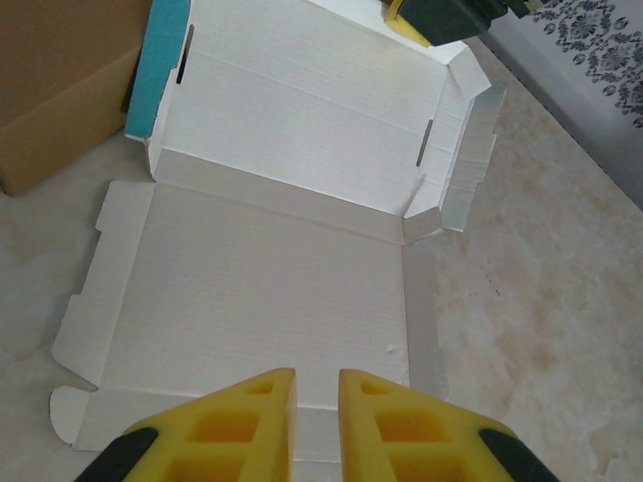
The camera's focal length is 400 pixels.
1. how far do my fingers have to go to hit the brown cardboard box at (70, 50), each way
[mm] Number only. Positive means right and down and forward.
-136, -73, +168
2. how far do my fingers have to go to hit the paper box at (315, 143), each way
[mm] Number only. Positive means right and down and forward.
-2, -9, +233
